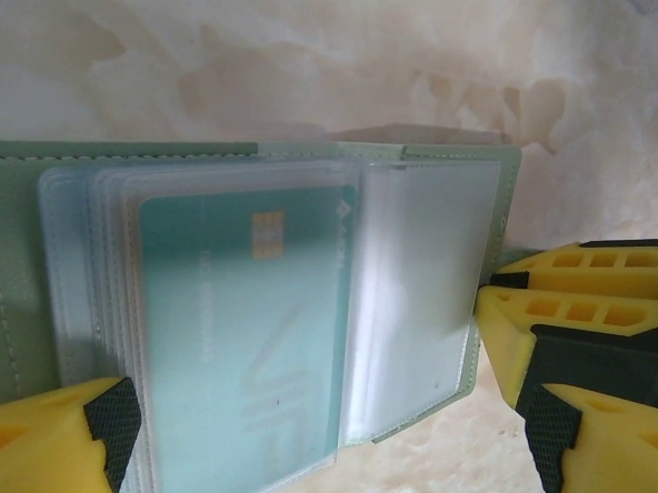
The teal credit card at (239, 318) lies at roughly 11 cm from the camera.
Taking depth into account, pixel (588, 273) and pixel (612, 106) are 9 cm apart.
The z-distance from the camera to pixel (588, 273) is 15 cm.
Judging by eye, pixel (496, 22) is 14 cm from the camera.
distance from pixel (452, 30) to the teal credit card at (239, 318) is roughly 10 cm
Between pixel (239, 321) and pixel (462, 242), the more distant from the lens is pixel (462, 242).
